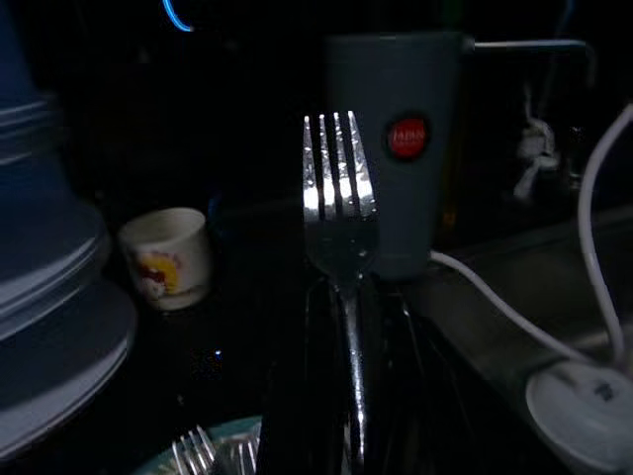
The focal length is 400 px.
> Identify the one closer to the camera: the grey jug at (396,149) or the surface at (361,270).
The surface at (361,270), by the look of it.
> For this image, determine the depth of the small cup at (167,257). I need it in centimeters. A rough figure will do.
Maybe 40 centimeters.
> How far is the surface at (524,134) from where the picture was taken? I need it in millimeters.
Close to 550 millimeters.
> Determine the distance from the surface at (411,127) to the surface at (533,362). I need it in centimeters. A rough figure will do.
Best guess: 30 centimeters.
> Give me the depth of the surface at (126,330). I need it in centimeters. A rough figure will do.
Looks like 36 centimeters.
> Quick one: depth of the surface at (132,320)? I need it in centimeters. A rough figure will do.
About 38 centimeters.
